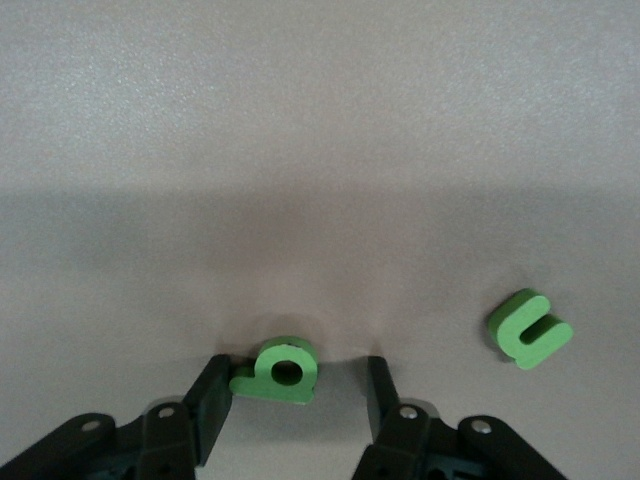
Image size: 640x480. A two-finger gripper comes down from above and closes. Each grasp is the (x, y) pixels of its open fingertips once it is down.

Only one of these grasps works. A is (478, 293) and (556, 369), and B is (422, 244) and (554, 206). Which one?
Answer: A

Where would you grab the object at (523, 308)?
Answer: [[473, 254], [576, 388]]

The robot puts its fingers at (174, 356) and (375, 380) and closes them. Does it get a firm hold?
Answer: Yes

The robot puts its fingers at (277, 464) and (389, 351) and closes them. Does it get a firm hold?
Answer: No

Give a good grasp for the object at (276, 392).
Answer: [[270, 415], [281, 309]]

